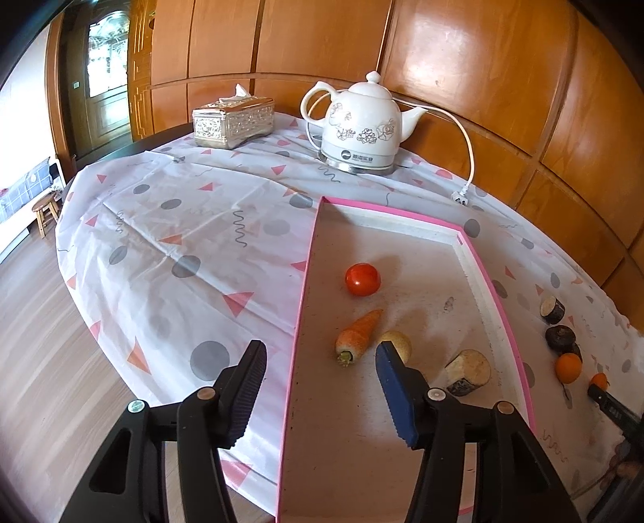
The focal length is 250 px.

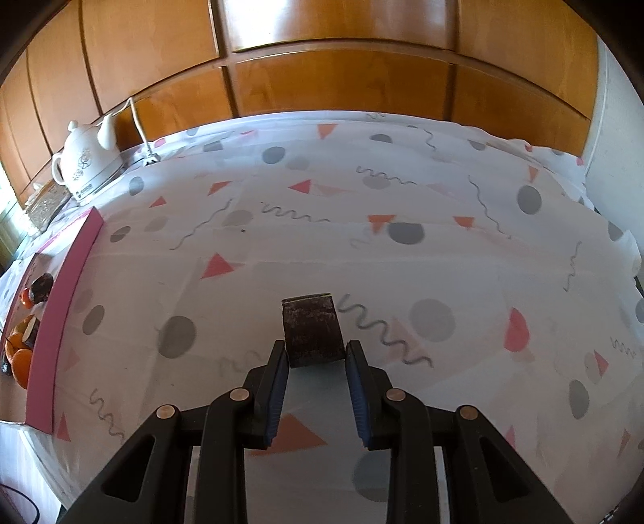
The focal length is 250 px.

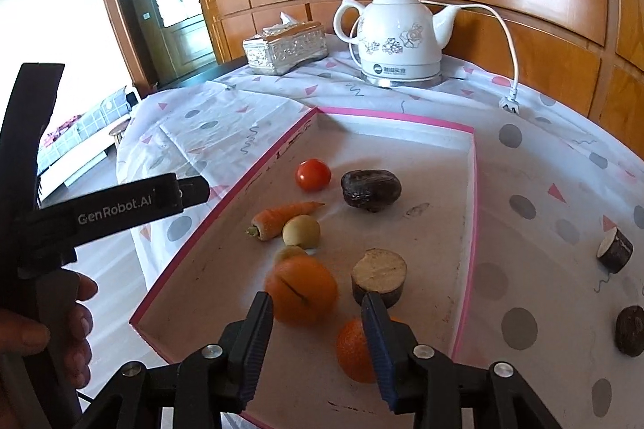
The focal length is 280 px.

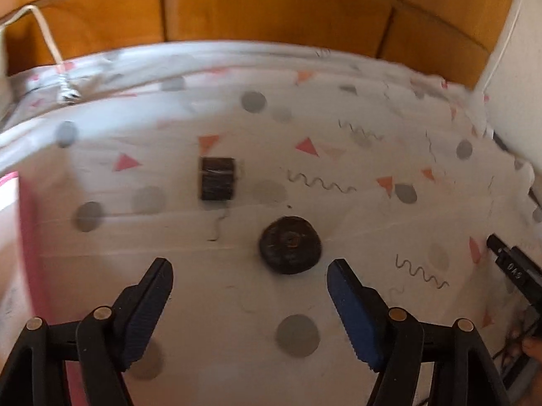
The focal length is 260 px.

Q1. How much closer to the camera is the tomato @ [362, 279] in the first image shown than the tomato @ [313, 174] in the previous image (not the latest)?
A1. 1.3 inches

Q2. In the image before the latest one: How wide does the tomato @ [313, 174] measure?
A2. approx. 1.2 inches

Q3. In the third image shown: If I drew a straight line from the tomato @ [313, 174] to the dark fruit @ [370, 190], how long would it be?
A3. approx. 2.2 inches

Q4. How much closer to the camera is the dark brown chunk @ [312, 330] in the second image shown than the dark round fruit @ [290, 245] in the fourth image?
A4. 2.0 inches

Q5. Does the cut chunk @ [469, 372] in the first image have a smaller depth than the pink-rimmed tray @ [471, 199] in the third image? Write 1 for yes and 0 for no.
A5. 1

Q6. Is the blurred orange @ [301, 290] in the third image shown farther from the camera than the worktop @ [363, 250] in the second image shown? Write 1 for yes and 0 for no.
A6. 0

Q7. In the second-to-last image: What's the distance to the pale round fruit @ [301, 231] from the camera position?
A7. approx. 7.5 inches

